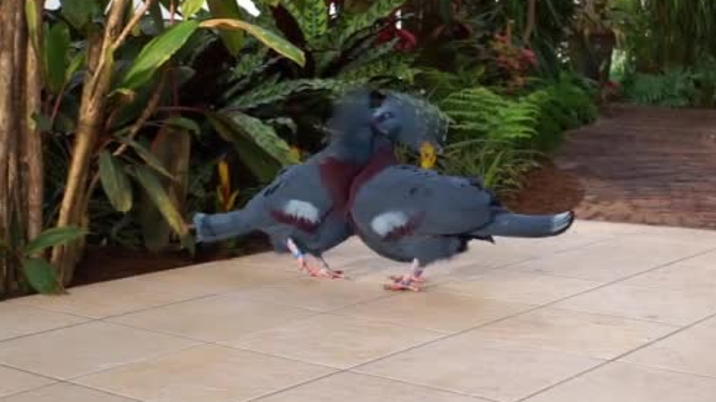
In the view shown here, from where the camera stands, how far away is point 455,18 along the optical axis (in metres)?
8.67

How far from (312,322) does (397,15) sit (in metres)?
4.63

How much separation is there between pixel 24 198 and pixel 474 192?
172 cm

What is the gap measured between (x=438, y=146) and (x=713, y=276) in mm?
1258

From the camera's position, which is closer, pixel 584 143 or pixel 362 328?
pixel 362 328

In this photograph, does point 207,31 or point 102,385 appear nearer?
point 102,385

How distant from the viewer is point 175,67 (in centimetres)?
500

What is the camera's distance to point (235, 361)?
3192 millimetres

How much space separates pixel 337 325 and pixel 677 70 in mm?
11134

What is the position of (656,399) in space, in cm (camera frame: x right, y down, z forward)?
(75, 50, 278)

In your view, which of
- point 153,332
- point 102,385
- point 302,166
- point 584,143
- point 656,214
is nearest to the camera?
point 102,385

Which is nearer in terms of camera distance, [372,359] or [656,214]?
[372,359]

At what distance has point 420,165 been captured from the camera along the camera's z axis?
6.00 meters

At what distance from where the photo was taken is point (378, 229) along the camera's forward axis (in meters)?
3.98

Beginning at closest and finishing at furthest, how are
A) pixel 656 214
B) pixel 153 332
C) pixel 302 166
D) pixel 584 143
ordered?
pixel 153 332 < pixel 302 166 < pixel 656 214 < pixel 584 143

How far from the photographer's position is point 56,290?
418 cm

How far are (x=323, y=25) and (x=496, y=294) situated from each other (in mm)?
2472

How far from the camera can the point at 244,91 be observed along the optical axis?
18.3 ft

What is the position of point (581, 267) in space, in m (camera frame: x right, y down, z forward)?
(0.93, 0.28, 4.67)

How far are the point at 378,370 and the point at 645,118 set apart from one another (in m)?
9.03

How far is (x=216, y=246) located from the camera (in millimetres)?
5173

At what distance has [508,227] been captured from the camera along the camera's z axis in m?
3.89

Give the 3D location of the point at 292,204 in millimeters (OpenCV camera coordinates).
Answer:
(-243, 13, 4161)
